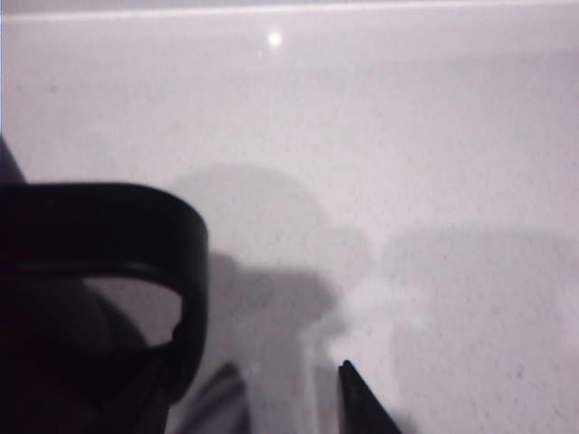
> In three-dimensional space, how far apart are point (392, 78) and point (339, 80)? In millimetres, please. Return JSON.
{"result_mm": 37}
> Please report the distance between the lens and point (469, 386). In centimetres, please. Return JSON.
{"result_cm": 15.2}
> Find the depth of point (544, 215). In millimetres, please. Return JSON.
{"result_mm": 211}
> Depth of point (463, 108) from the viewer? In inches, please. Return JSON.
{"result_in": 10.4}
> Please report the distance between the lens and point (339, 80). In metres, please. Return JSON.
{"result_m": 0.272}
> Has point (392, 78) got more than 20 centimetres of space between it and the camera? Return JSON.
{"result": true}
